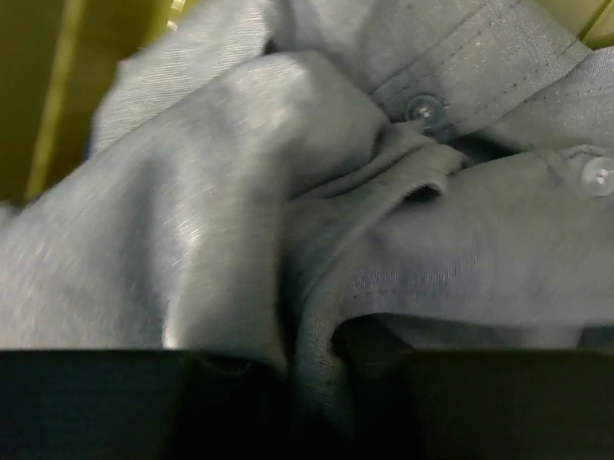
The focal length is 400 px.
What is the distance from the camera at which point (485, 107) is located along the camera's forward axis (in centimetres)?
11.6

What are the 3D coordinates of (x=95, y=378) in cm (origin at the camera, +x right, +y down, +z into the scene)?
(-1.8, 1.2, 3.3)

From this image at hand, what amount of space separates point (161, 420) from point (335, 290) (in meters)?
0.05

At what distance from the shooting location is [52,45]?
0.12m

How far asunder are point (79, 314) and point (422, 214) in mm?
85

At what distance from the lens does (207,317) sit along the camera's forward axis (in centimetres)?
7.3

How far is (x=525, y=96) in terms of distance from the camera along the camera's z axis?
4.51 inches

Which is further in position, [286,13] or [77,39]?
[77,39]

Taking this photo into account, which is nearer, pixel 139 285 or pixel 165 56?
pixel 139 285

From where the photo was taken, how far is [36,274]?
0.10 m

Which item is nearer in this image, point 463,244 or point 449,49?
point 463,244

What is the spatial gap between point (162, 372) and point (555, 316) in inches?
3.96

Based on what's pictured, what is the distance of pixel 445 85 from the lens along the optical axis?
0.12 m

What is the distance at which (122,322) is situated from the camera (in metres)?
0.09

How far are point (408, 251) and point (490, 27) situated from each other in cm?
7.2

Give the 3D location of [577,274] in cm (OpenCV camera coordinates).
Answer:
(7.1, 1.2, 10.1)

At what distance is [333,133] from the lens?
0.10 m

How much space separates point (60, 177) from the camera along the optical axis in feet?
0.48

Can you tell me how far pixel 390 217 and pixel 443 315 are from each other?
27 millimetres

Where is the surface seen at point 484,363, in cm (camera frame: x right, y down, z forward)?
(1.5, 1.1, 3.3)
